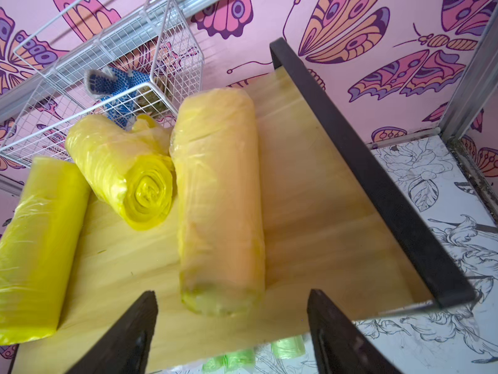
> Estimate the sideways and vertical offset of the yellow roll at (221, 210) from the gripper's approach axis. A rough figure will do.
Left: 1 cm; up: 2 cm.
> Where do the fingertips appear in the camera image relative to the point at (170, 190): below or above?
Below.
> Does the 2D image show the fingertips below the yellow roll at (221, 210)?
Yes.
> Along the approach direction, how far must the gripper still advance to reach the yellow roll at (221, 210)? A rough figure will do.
Roughly 4 cm.
